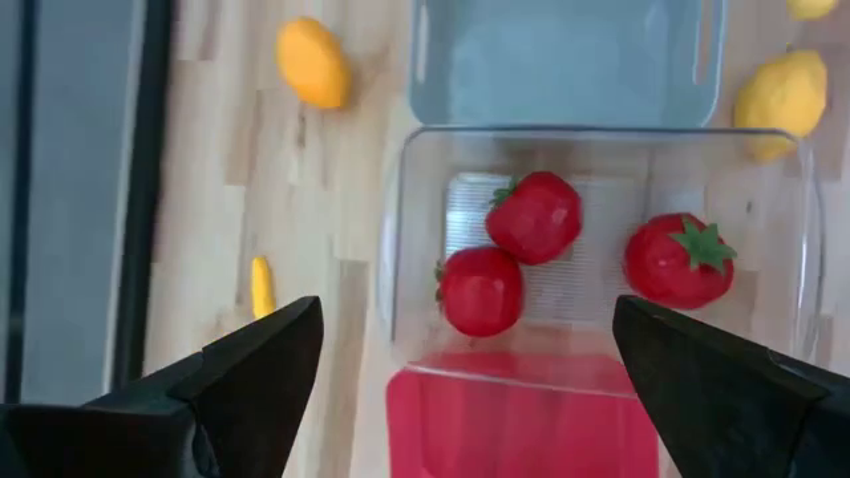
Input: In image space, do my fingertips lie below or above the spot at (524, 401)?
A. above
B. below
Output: A.
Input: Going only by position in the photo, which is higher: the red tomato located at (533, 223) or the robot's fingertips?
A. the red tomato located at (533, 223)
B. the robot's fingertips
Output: A.
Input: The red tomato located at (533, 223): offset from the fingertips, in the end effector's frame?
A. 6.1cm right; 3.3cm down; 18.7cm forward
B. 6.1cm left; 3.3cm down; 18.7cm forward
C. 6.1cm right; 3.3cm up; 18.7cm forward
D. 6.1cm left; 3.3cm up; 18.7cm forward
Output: A.
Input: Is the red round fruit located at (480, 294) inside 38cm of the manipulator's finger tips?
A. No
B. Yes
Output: B.
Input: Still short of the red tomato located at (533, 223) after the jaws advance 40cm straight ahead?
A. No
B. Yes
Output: A.
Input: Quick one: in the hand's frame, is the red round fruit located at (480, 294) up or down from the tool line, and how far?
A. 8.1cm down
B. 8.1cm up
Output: A.
